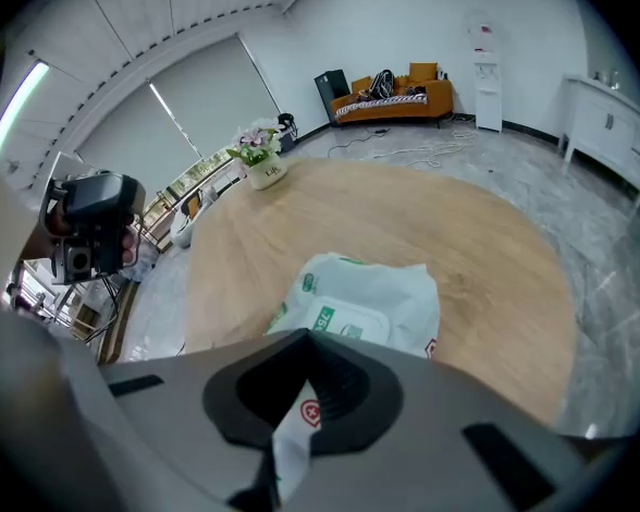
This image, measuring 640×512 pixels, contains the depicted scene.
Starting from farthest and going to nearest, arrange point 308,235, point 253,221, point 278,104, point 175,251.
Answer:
point 278,104 > point 175,251 > point 253,221 > point 308,235

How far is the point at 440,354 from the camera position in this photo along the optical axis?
0.353 feet

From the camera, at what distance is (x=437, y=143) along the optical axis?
1.153 meters

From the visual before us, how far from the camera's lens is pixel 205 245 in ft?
1.293

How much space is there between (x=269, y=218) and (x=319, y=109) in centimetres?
389.3

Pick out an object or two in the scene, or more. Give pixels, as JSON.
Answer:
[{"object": "pack", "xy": [370, 295]}]

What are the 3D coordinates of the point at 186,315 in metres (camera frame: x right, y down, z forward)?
(-0.251, 0.115, 0.247)

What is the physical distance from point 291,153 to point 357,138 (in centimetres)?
129.3

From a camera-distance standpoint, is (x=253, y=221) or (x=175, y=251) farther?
(x=175, y=251)

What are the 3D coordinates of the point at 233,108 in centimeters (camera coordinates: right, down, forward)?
(-150.8, -263.0, 206.3)

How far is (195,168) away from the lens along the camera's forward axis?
2.293 meters

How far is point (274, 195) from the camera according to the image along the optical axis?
1.348 ft

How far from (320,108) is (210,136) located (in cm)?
230.7

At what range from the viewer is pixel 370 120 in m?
2.173

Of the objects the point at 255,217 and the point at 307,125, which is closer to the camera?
the point at 255,217

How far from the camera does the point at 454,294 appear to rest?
13.0 centimetres

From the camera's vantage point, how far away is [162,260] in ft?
6.880

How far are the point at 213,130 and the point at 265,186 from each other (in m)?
3.077
